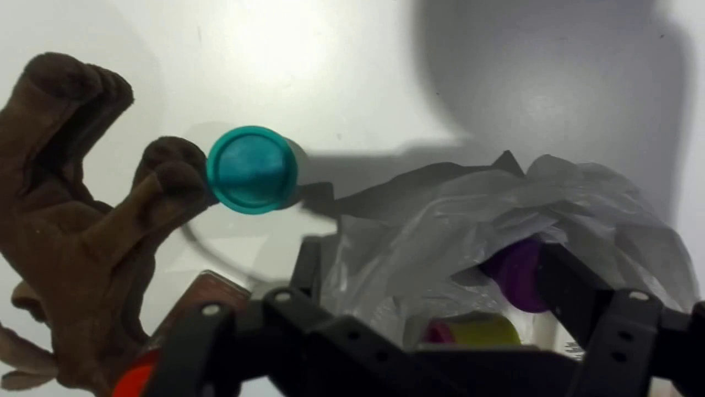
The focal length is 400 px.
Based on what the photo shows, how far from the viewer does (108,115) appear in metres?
0.258

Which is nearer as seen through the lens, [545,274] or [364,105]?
[545,274]

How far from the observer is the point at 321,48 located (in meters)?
0.265

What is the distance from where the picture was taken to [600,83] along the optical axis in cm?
28.3

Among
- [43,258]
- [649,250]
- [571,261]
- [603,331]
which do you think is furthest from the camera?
[649,250]

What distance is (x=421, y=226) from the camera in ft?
0.788

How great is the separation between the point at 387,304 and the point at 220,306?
21.4 centimetres

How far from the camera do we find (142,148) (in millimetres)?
274

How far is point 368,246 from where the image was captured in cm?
22.8

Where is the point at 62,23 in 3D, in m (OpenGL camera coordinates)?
(-0.182, 0.111, -0.253)

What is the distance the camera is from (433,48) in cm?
27.0

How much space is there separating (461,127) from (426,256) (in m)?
0.094

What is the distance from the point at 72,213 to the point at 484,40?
28.2cm

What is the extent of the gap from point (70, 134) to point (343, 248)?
18.1 centimetres

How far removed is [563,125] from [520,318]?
149 mm

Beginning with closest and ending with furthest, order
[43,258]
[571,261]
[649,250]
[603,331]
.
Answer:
[603,331], [571,261], [43,258], [649,250]

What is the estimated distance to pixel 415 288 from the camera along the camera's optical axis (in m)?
0.273

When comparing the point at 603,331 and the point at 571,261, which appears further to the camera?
the point at 571,261

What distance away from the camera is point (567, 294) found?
0.137m

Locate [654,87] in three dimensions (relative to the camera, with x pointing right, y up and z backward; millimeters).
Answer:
(212, 80, -286)

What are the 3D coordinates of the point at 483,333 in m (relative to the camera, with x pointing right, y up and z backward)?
(0.093, -0.095, -0.290)

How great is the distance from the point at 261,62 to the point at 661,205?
1.033 ft
